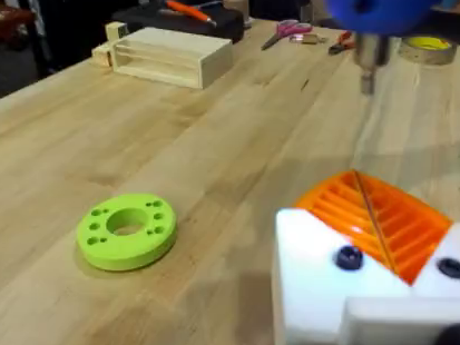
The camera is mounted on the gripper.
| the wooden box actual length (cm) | 21.4 |
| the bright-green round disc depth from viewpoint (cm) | 38.8 |
